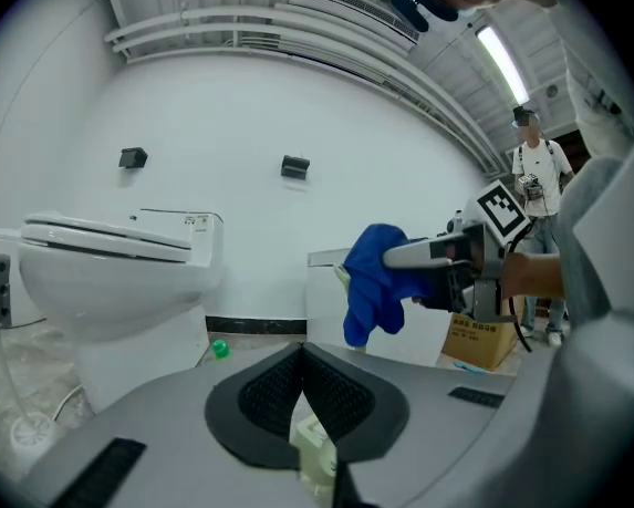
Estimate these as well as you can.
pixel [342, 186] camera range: 1180 mm
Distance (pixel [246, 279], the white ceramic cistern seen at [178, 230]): 465 mm
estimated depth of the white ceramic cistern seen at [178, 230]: 548 mm
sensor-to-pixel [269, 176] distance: 1005 mm
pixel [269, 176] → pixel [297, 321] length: 947 mm
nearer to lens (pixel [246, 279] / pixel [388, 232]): pixel [388, 232]
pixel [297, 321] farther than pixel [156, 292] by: 723 mm
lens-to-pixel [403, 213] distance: 1374 mm
